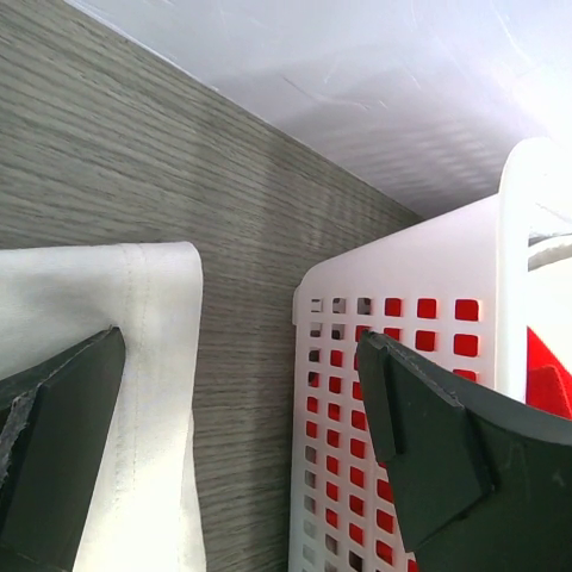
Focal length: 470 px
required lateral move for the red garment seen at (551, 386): right
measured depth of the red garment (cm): 15.4
